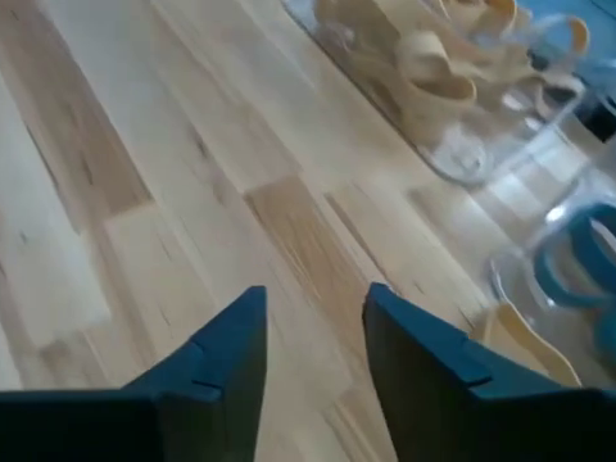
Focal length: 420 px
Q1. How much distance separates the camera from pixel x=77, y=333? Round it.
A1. It's 0.18 meters away.

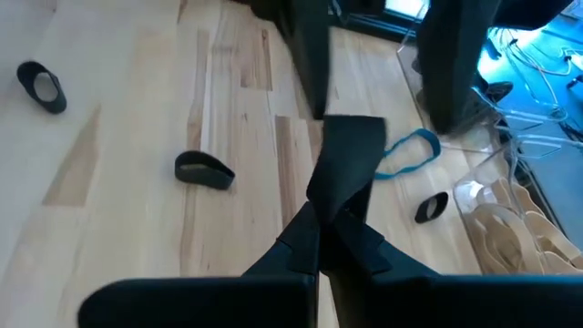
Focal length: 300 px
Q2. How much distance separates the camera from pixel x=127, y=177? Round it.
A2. It's 0.28 meters away.

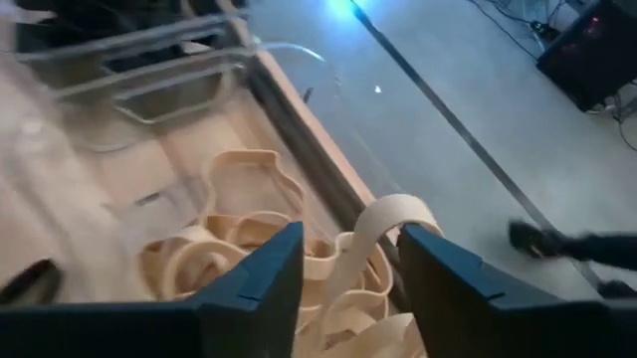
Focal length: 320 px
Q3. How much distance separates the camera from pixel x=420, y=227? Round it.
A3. It's 0.10 meters away.

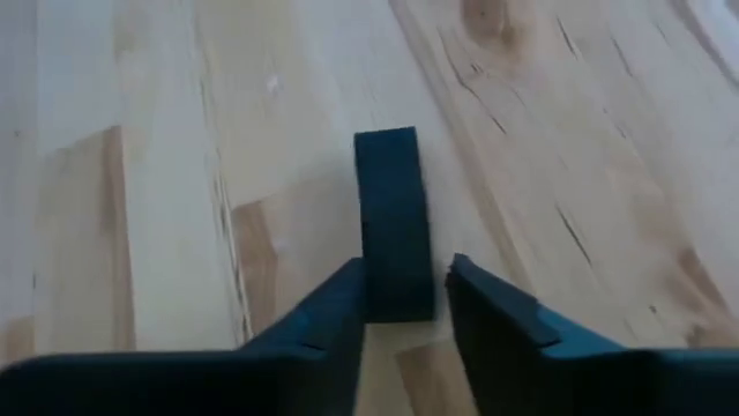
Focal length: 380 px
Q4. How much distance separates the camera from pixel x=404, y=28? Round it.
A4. It's 0.14 meters away.

